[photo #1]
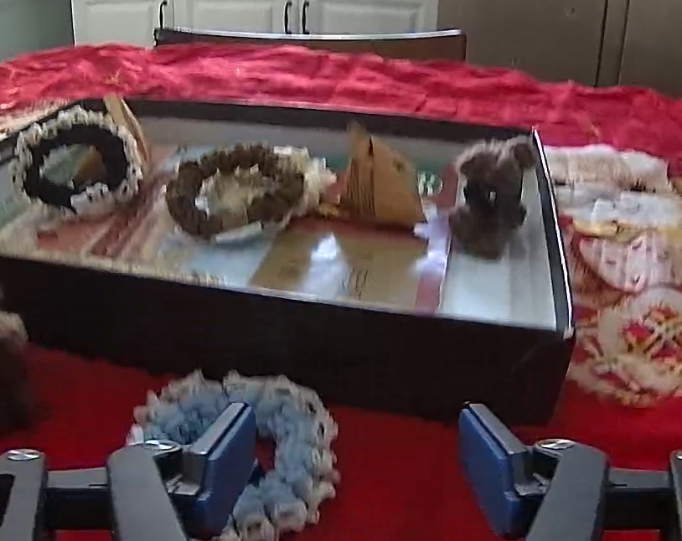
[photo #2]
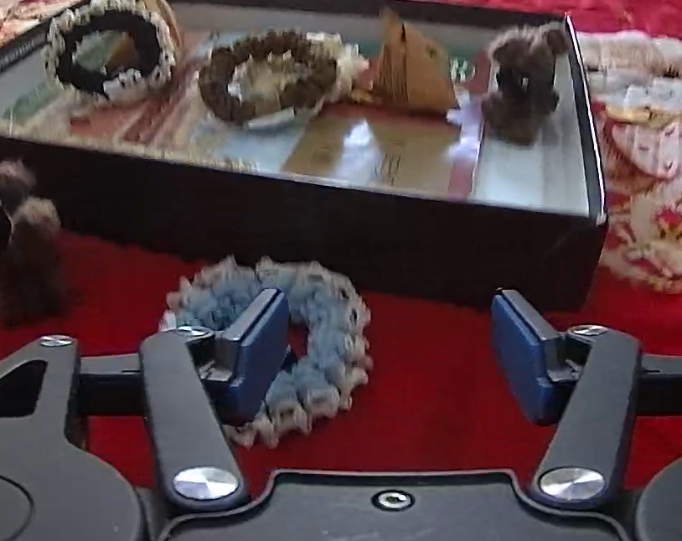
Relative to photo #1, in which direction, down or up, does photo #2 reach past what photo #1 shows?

down

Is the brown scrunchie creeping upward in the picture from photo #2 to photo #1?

no

